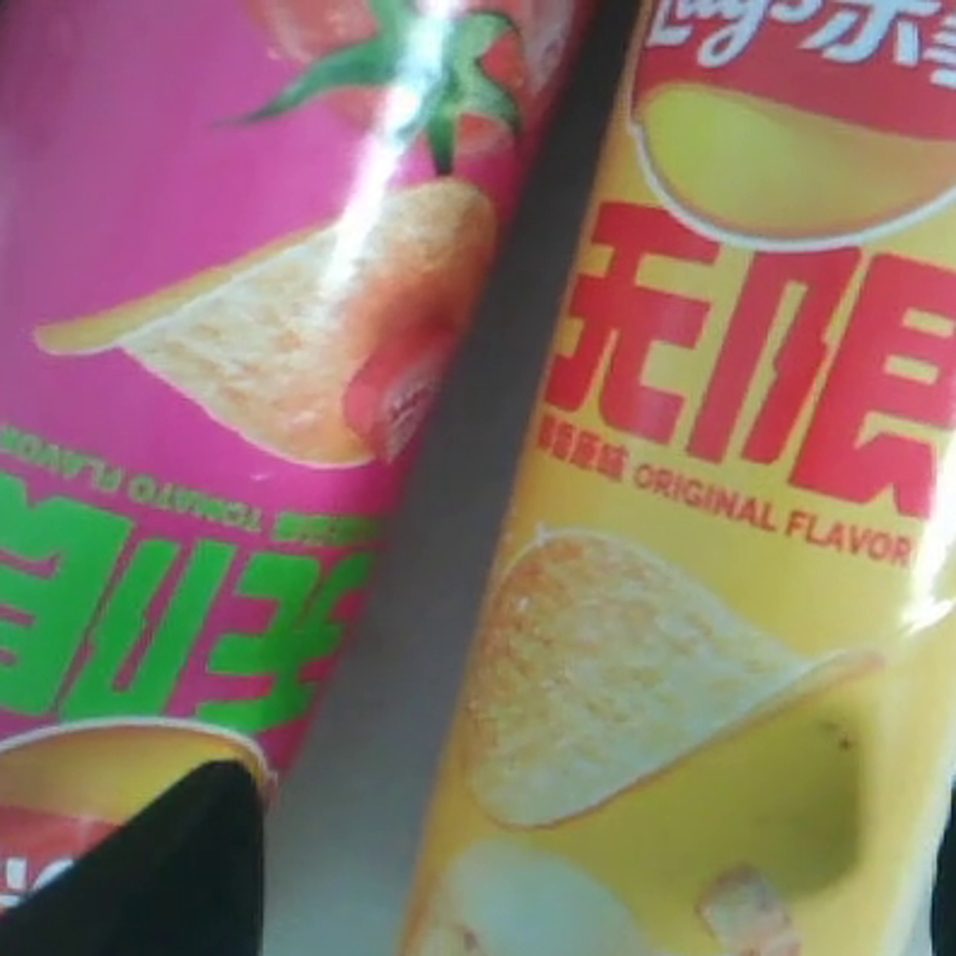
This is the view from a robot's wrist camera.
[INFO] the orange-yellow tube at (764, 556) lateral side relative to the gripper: Right.
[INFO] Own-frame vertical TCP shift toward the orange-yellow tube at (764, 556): Up.
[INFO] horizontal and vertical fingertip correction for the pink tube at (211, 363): Left: 4.3 centimetres, up: 4.3 centimetres.
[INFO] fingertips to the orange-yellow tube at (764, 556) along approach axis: 1.4 centimetres.
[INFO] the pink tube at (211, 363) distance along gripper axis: 2.7 centimetres.
